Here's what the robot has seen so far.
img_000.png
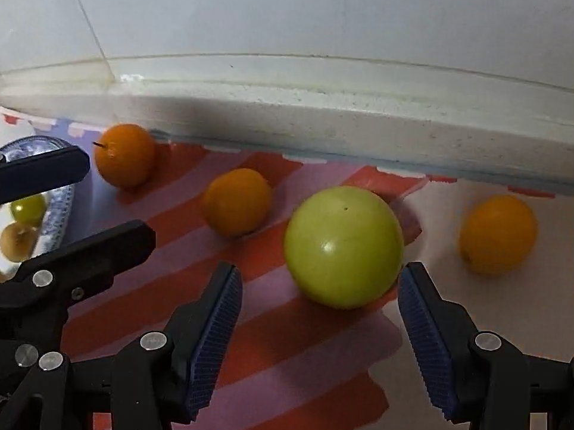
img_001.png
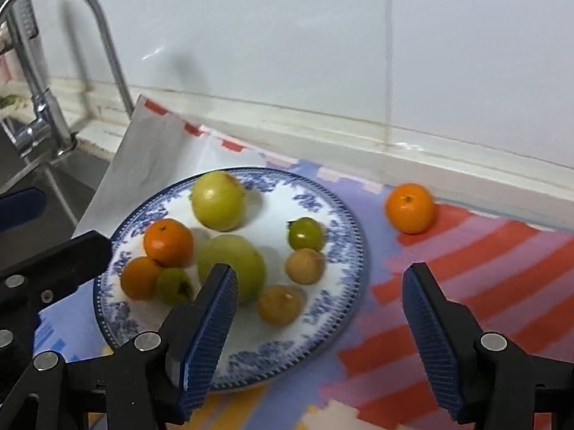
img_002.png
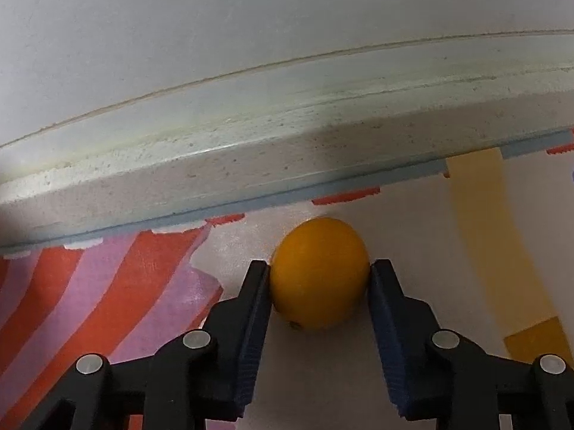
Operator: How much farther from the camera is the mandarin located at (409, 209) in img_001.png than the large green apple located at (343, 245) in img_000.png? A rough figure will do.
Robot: 15 centimeters.
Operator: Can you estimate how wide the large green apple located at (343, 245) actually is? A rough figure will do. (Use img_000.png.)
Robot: About 5 centimeters.
